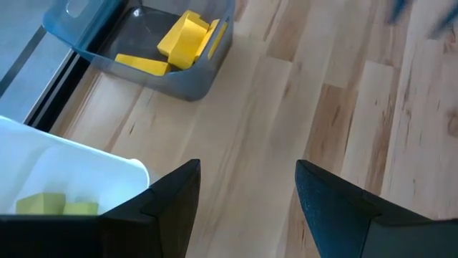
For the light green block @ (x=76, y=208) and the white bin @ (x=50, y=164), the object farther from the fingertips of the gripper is the white bin.
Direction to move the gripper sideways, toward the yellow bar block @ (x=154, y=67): left.
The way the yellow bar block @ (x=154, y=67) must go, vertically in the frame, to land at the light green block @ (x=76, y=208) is down.
